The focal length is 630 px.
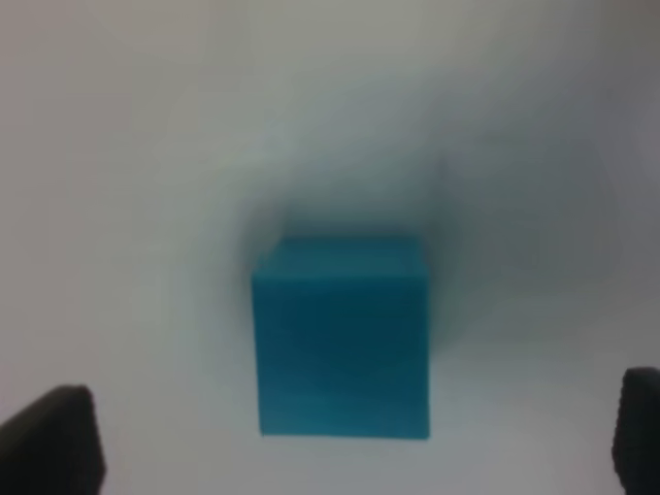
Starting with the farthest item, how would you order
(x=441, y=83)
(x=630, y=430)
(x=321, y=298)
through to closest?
(x=441, y=83)
(x=321, y=298)
(x=630, y=430)

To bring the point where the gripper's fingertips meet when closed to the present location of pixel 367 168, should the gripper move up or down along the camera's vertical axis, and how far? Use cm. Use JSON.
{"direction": "up", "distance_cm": 5.2}

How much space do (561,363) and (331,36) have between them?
0.112 metres

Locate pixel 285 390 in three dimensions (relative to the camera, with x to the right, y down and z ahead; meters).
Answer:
(-0.011, 0.034, 0.149)

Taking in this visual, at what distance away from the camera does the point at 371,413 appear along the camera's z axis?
147 millimetres

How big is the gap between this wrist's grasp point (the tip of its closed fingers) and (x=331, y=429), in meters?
0.031

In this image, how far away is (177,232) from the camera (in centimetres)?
19.1

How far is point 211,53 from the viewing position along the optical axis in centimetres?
17.9

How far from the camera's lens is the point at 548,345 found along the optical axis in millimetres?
180

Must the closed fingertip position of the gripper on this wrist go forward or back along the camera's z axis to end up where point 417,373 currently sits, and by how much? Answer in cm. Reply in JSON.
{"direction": "forward", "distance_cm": 2.4}

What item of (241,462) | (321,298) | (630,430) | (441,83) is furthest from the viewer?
(241,462)

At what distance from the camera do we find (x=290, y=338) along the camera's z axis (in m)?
0.146

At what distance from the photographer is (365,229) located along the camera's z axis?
0.598 ft

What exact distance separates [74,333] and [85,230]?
0.034 m

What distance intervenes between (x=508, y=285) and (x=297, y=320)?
67 millimetres

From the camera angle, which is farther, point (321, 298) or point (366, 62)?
point (366, 62)

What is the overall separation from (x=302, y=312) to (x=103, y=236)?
3.28 inches

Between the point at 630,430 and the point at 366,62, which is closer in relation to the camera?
the point at 630,430

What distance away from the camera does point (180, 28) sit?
0.179 metres

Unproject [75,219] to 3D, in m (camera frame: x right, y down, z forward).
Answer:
(-0.079, -0.009, 0.195)

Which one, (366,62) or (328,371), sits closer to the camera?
(328,371)

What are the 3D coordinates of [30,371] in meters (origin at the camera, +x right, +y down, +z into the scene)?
(-0.099, 0.040, 0.208)

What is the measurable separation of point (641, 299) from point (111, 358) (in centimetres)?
15.9

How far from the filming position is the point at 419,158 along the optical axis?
0.175 m

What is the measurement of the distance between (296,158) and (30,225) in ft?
0.287

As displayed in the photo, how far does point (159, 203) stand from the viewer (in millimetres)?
190

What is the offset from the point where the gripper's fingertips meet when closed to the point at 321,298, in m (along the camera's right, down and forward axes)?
(-0.005, -0.018, 0.023)
